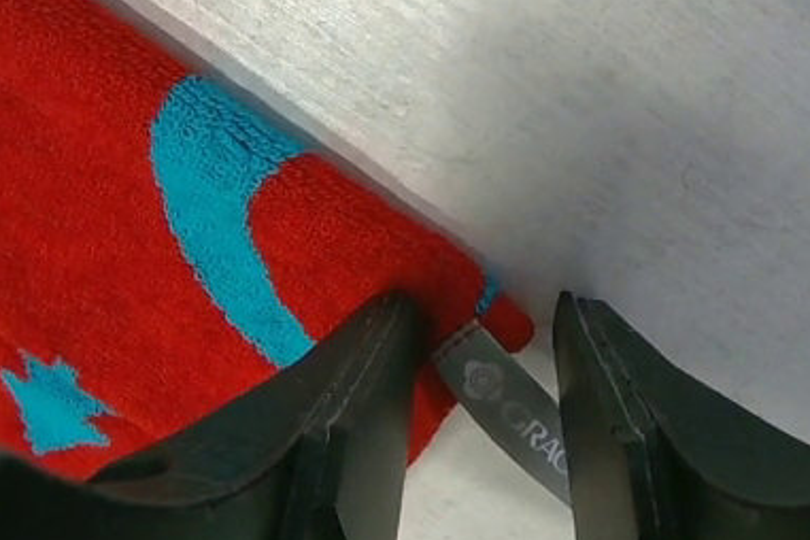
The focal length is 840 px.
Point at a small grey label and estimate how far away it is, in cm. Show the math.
Location: (513, 419)
Endpoints: (492, 439), (543, 387)
Size in the image = √((543 - 492)² + (439 - 387)²) = 73 px
Actual size ≈ 1.3 cm
Distance = focal length × actual size / size in the image = 840 × 1.3 / 73 = 15.0 cm
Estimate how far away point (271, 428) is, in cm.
8.3
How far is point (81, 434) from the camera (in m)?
0.180
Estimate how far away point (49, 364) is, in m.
0.170
